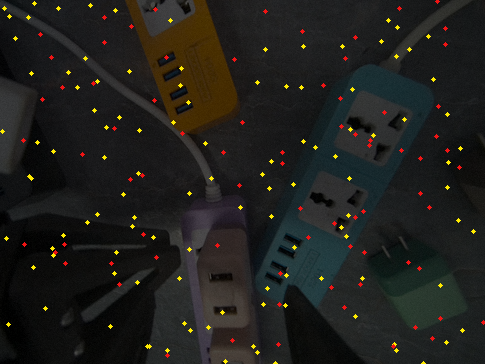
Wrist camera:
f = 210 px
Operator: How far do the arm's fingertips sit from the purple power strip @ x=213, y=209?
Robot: 6.4 cm.
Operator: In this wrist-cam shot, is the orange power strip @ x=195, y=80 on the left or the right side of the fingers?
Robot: Left.
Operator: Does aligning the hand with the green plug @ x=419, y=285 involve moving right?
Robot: Yes.
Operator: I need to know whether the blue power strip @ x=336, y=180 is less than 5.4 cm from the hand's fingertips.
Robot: No.
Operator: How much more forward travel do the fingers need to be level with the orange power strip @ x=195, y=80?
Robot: 9.0 cm.
